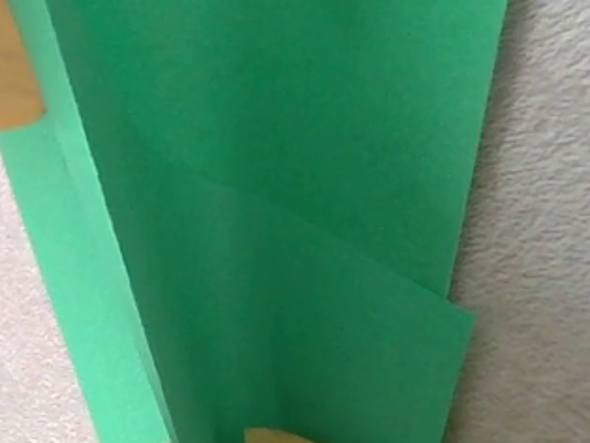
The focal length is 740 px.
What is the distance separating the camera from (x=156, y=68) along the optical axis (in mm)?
87

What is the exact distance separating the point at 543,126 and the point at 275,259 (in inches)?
1.32

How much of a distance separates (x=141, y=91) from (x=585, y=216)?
0.166ft

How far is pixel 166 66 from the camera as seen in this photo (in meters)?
0.087

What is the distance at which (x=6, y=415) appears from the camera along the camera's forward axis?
0.472 feet

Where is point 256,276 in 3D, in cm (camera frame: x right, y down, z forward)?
(-0.5, 0.7, 8.8)

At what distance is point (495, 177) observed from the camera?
0.074 m

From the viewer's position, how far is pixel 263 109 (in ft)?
0.278

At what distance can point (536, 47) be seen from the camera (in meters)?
0.070

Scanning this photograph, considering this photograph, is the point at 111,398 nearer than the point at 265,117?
No

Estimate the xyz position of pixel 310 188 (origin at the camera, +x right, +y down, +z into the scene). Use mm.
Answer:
(2, -4, 84)

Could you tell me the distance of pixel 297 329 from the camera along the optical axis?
0.088 meters

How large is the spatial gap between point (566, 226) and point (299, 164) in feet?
0.095

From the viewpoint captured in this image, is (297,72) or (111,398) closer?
(297,72)

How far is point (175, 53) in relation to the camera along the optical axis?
0.285 ft

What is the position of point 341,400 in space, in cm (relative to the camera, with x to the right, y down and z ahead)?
(0.5, 2.0, 8.6)

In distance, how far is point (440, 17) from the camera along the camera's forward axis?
0.073m

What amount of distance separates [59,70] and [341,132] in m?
0.033

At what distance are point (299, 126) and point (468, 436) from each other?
0.123 ft

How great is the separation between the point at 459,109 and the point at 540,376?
0.027 m

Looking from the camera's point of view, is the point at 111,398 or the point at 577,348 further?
the point at 111,398
